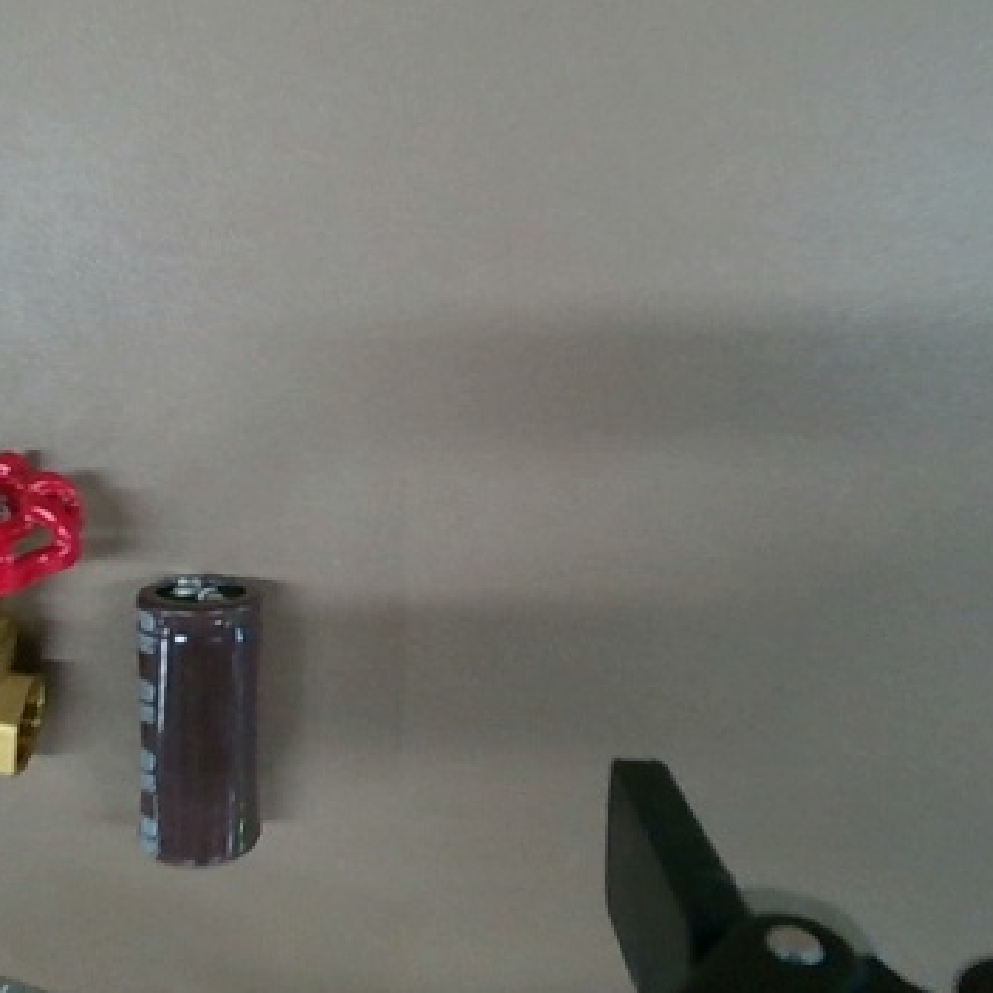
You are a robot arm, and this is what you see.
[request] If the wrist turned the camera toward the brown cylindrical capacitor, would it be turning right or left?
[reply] Left
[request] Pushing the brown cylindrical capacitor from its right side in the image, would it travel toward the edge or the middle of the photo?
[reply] The edge
